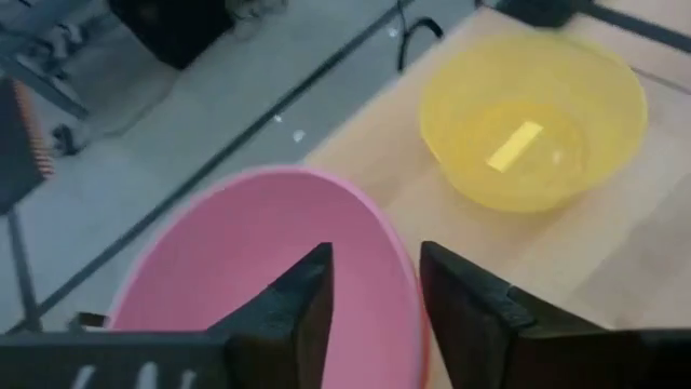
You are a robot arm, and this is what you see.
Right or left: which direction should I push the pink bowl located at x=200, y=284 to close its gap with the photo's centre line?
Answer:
right
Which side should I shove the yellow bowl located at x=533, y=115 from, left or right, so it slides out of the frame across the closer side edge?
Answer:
left
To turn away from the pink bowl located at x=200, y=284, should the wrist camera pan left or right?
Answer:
right
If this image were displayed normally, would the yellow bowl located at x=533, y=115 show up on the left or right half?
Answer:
right
